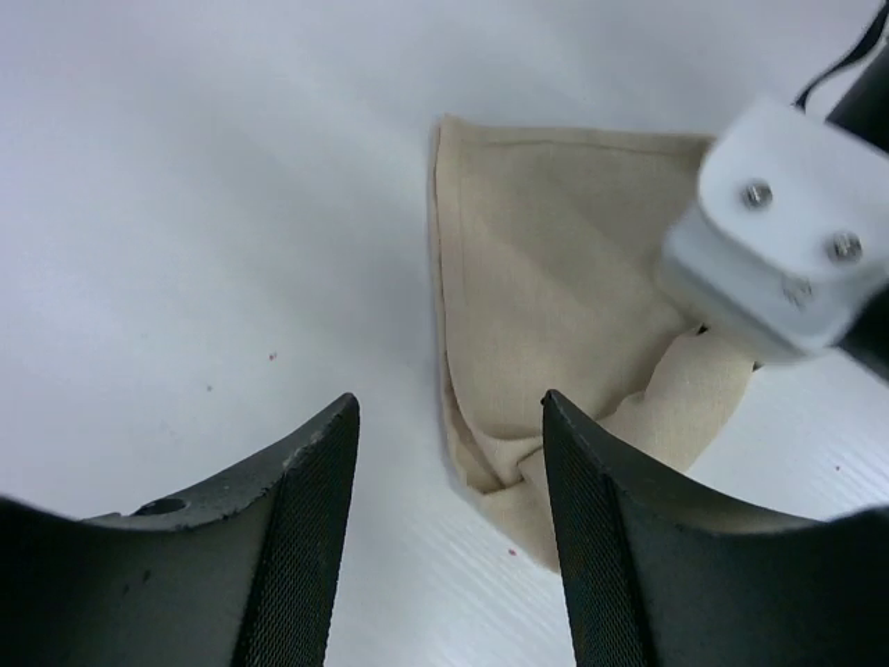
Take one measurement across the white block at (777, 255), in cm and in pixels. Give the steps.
Physical span ~ 4.8 cm
Endpoints: (735, 338), (842, 131)
Span in the image = sqrt((842 - 735)**2 + (338 - 131)**2) = 233 px
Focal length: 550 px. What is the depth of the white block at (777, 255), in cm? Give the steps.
Distance from the camera = focal length * physical span / span in the image = 550 * 4.8 / 233 = 11.3 cm
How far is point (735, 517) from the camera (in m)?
0.073
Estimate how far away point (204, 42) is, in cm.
26.1
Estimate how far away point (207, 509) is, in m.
0.075
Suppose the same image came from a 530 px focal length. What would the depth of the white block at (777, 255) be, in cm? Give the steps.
Distance from the camera = focal length * physical span / span in the image = 530 * 4.8 / 233 = 10.9 cm
